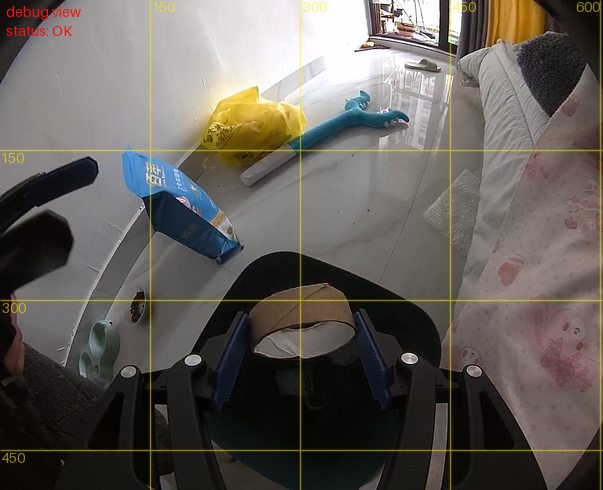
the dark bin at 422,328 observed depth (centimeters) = 18.6
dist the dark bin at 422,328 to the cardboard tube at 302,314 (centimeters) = 14.6
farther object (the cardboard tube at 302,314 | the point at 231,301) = point at 231,301
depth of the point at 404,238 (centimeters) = 52.1
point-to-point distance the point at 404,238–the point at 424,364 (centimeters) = 50.4
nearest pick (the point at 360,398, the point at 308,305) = point at 308,305
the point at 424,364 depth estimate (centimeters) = 6.9
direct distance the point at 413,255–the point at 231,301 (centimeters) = 43.1
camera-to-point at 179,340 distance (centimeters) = 51.7
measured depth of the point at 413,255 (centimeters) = 49.8
